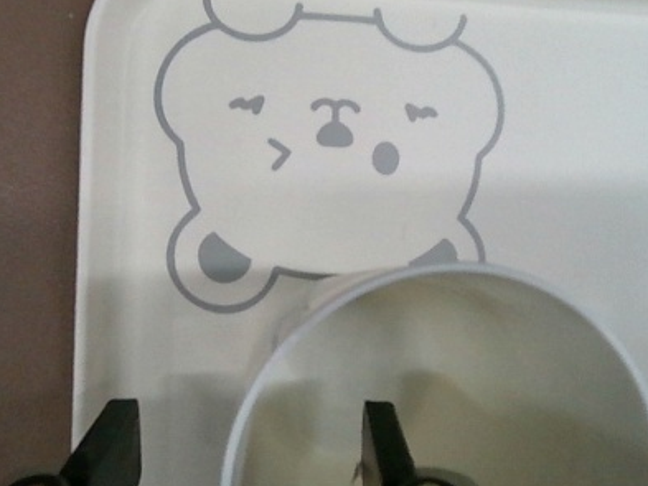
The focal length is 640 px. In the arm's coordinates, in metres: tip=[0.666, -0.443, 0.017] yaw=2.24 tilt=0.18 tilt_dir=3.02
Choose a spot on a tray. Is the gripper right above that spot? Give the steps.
Tray: at (111, 140)
Spot straight below the gripper: (248, 454)
Gap right in the image: about -0.035 m
Gap up in the image: about 0.083 m
Image right, in the arm's axes = (cos(yaw), sin(yaw)) = (cos(2.24), sin(2.24)) = (-0.620, 0.784)
Image up, in the arm's axes = (-sin(yaw), cos(yaw)) = (-0.784, -0.620)
Move = gap right * image right + gap up * image up = -0.035 * (-0.620, 0.784) + 0.083 * (-0.784, -0.620) = (-0.043, -0.079) m
New position = tip + move = (0.666, -0.443) + (-0.043, -0.079) = (0.623, -0.522) m
Length of the move = sqrt((-0.043)^2 + (-0.079)^2) = 0.090 m
Lined up (within 0.02 m)? 0.090 >= 0.02, so no
